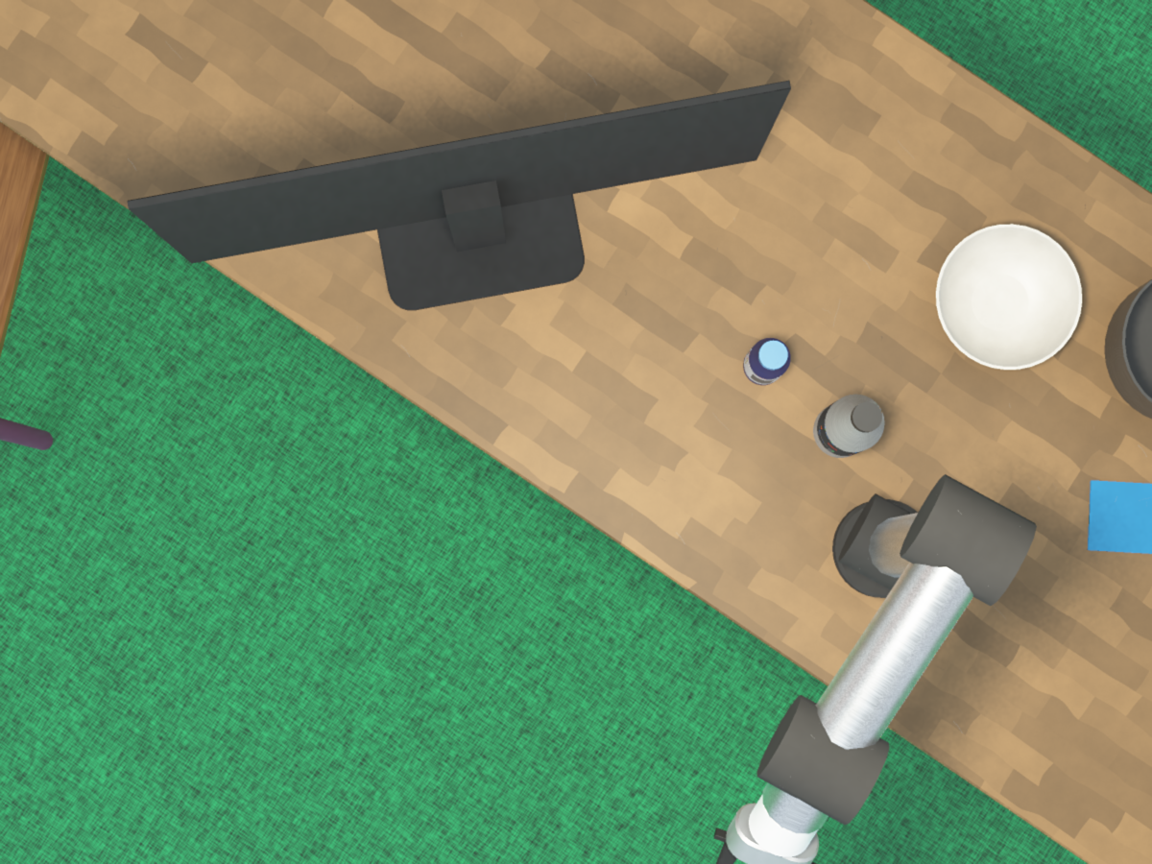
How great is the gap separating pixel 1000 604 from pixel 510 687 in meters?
0.964

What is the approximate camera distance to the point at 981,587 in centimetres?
206.3

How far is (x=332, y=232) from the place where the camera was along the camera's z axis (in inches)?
99.55

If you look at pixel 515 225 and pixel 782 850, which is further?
pixel 515 225

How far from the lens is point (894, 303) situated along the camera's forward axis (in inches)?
104.77

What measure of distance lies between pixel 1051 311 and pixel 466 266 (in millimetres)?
647

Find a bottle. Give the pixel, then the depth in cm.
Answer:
[766,361], 252.7 cm

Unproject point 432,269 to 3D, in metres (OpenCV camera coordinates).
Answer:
(-0.158, -0.179, 2.649)

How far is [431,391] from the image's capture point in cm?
265.1

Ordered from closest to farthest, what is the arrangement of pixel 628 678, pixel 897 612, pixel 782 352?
pixel 897 612 → pixel 782 352 → pixel 628 678

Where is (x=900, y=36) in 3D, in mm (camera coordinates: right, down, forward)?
(361, -441, 2680)

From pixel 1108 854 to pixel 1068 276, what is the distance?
634mm

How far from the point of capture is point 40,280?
343.7cm

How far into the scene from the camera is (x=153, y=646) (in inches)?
134.11

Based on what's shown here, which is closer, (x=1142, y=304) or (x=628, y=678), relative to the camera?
(x=1142, y=304)

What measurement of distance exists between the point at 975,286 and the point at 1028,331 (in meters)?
0.076

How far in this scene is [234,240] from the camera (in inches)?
96.93

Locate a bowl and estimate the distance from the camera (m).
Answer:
(1009, 297), 2.659 m

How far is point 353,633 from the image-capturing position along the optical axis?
3.410 meters
